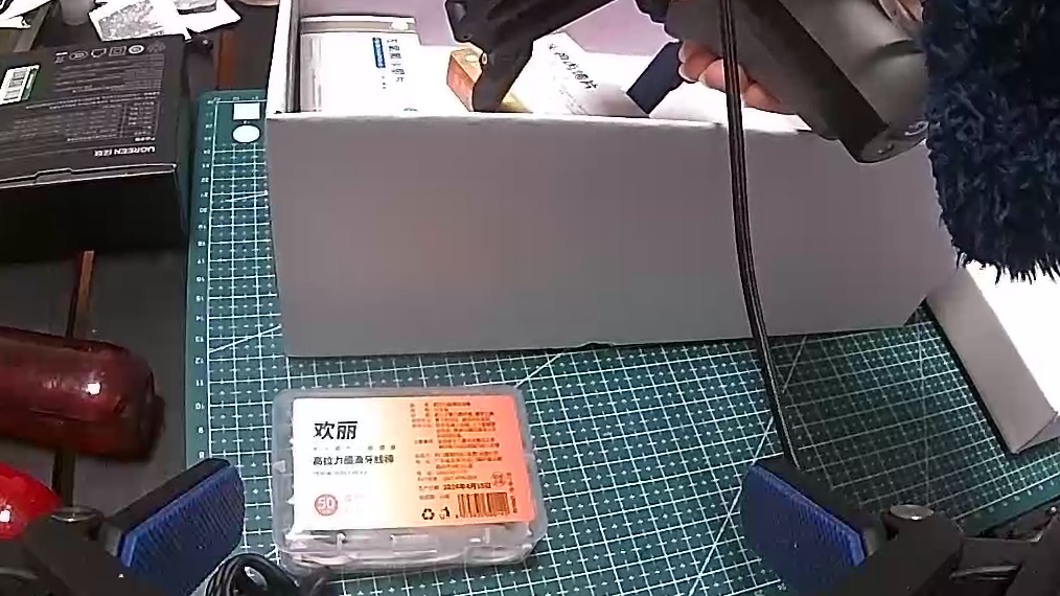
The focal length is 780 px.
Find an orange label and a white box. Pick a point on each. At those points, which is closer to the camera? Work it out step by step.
Orange label: at (390, 461), depth ≈ 23.0 cm
White box: at (1058, 358), depth ≈ 35.1 cm
Compare the depths: 23.0 < 35.1
Closer: orange label
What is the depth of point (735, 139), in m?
0.228
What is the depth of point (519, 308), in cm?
28.0
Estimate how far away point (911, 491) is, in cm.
28.4
